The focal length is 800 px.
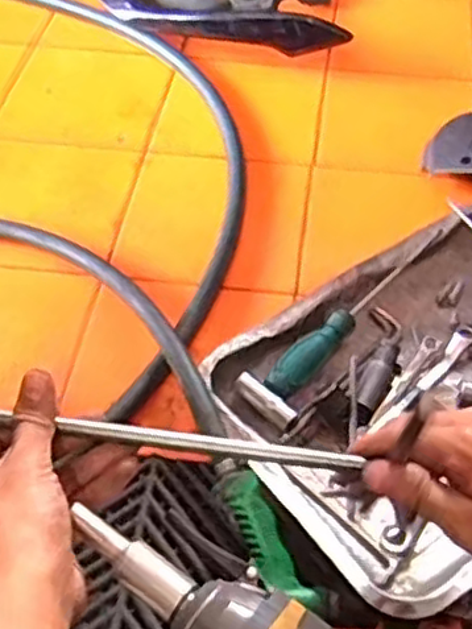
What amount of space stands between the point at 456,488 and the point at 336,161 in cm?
60.0

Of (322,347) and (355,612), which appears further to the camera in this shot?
(322,347)

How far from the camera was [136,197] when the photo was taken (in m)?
0.885

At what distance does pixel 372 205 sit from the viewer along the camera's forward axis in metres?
0.902

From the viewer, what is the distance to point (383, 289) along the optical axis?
0.800 m

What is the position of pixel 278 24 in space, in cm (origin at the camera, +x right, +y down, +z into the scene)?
(5.5, -36.8, 101.3)

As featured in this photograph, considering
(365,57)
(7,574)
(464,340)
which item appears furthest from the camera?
(365,57)

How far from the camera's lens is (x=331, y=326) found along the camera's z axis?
74.6 cm

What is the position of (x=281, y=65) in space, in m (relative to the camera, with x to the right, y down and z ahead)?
(0.059, -0.320, 1.027)

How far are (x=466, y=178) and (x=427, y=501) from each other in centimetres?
53.1

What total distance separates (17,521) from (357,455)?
0.176 meters

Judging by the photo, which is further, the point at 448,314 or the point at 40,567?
the point at 448,314

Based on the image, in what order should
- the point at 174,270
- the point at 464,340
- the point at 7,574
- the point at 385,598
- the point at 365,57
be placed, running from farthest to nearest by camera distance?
the point at 365,57, the point at 174,270, the point at 464,340, the point at 385,598, the point at 7,574

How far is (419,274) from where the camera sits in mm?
806

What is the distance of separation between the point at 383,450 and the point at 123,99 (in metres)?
0.719

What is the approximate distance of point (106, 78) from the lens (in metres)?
1.043

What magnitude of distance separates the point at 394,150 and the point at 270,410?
40.1 centimetres

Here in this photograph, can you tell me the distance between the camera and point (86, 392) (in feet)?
2.645

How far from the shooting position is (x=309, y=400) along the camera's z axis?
2.351ft

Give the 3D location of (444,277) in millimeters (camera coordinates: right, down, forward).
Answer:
(211, -37, 801)

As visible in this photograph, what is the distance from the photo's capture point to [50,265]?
83.6 cm

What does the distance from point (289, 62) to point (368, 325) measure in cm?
42.0

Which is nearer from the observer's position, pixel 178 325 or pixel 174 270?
pixel 178 325
